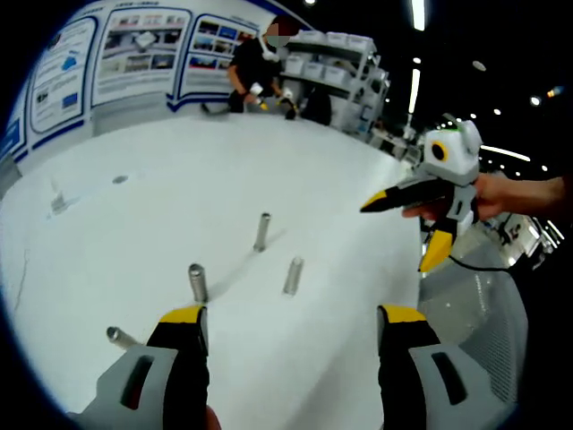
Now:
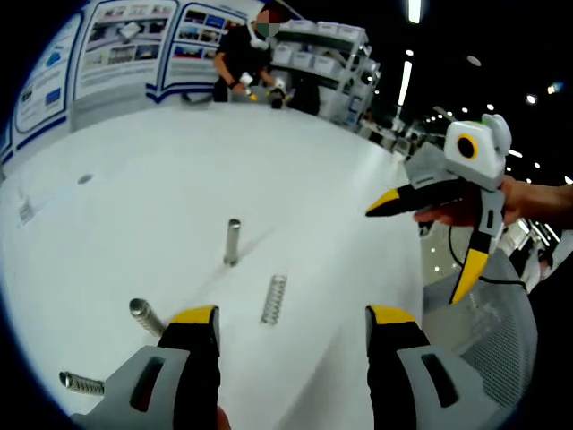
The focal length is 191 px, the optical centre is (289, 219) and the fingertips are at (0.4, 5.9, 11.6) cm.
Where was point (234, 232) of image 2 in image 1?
[265, 223]
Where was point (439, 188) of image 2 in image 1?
[420, 187]
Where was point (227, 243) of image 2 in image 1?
[258, 232]
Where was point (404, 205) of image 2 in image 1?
[391, 202]
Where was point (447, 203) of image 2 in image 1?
[431, 201]
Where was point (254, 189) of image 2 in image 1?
[275, 192]
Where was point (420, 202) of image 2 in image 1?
[405, 200]
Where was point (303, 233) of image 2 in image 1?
[317, 228]
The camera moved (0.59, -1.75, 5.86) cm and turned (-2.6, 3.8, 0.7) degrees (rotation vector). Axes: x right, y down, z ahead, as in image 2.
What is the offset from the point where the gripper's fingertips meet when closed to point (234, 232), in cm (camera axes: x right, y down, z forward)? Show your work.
In image 1: (265, 223)
Lens distortion: too large to triangulate
Estimated depth ≈ 16.6 cm
Right of the camera ≈ -5.0 cm
Down from the camera ≈ 1.2 cm
From the fingertips = (right, down, depth) - fingertips = (-5.0, 1.2, 16.6) - (0.4, 5.9, 11.6) = (-5.4, -4.7, 5.0) cm
Between the fingers? no
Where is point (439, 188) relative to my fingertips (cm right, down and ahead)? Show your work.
In image 1: (420, 187)
Lens distortion: too large to triangulate
Estimated depth ≈ 17.0 cm
Right of the camera ≈ 17.5 cm
Down from the camera ≈ -3.6 cm
From the fingertips = (right, down, depth) - fingertips = (17.5, -3.6, 17.0) - (0.4, 5.9, 11.6) = (17.1, -9.5, 5.4) cm
Between the fingers? no
